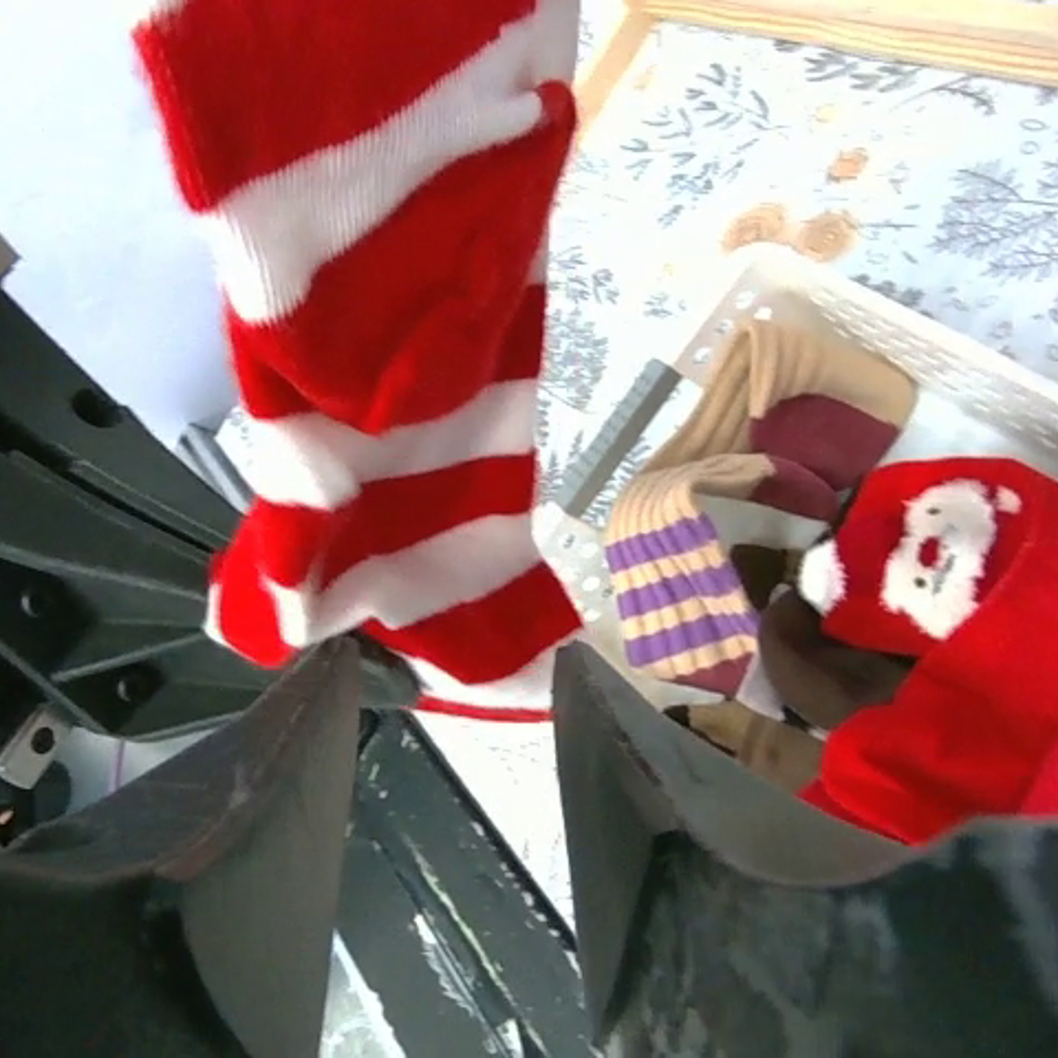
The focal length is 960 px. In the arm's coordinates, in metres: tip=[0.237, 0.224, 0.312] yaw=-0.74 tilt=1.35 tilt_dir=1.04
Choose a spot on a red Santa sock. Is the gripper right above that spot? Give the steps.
Red Santa sock: at (995, 618)
Spot straight below the gripper: (950, 795)
Gap right in the picture ≈ 0.025 m
Gap up in the picture ≈ 0.054 m
Picture right, in the arm's axes = (cos(yaw), sin(yaw)) = (cos(-0.74), sin(-0.74)) = (0.738, -0.674)
Picture up, in the arm's axes = (-sin(yaw), cos(yaw)) = (0.674, 0.738)
Move = gap right × picture right + gap up × picture up = 0.025 × (0.738, -0.674) + 0.054 × (0.674, 0.738) = (0.055, 0.023) m
New position = tip + move = (0.237, 0.224) + (0.055, 0.023) = (0.292, 0.247) m
Distance to move = √(0.055² + 0.023²) = 0.060 m
Lined up (within 0.02 m)? 0.060 ≥ 0.02, so no
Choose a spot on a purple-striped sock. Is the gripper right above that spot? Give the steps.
Purple-striped sock: at (675, 585)
Spot straight below the gripper: (950, 795)
Gap right in the picture ≈ -0.092 m
Gap up in the picture ≈ 0.095 m
Picture right, in the arm's axes = (cos(yaw), sin(yaw)) = (cos(-0.74), sin(-0.74)) = (0.738, -0.674)
Picture up, in the arm's axes = (-sin(yaw), cos(yaw)) = (0.674, 0.738)
Move = gap right × picture right + gap up × picture up = -0.092 × (0.738, -0.674) + 0.095 × (0.674, 0.738) = (-0.004, 0.132) m
New position = tip + move = (0.237, 0.224) + (-0.004, 0.132) = (0.233, 0.356) m
Distance to move = √((-0.004)² + 0.132²) = 0.132 m
Lined up (within 0.02 m)? 0.132 ≥ 0.02, so no
